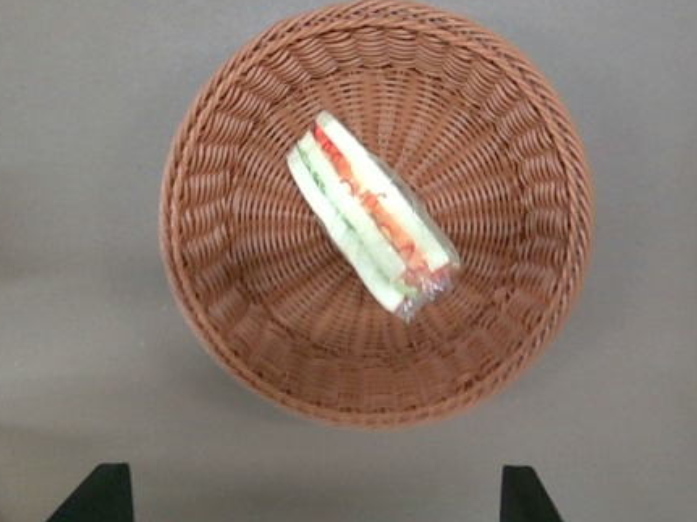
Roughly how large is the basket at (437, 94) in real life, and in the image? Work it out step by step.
Real size ≈ 28.9 cm
Opposite edges: (160, 214), (591, 214)
Apparent size = 591 − 160 = 431 px
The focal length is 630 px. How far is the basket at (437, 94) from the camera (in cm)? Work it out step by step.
Distance from the camera = focal length × real size ÷ apparent size = 630 × 28.9 ÷ 431 = 42.2 cm
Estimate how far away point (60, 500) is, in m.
0.53
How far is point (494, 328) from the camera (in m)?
0.47
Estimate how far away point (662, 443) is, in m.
0.53
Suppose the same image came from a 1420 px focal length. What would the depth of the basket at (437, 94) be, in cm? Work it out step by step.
Distance from the camera = focal length × real size ÷ apparent size = 1420 × 28.9 ÷ 431 = 95.2 cm
